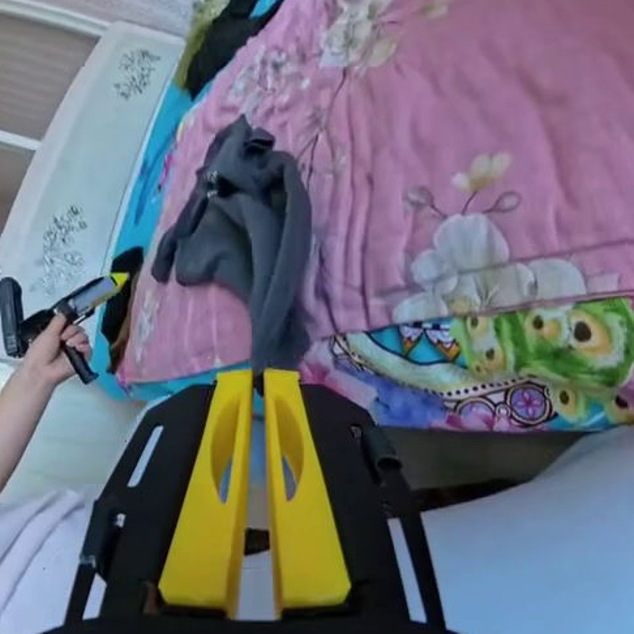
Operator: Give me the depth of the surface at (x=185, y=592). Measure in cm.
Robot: It's 4.9 cm away.
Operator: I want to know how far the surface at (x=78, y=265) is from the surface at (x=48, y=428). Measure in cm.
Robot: 73.3 cm or so.
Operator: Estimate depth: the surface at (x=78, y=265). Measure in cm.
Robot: Maybe 130.3 cm.
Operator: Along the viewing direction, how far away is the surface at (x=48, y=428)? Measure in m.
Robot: Close to 1.261 m.
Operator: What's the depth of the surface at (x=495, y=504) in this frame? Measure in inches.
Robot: Depth: 8.5 in.
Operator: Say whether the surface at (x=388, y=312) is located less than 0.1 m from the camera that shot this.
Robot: nope
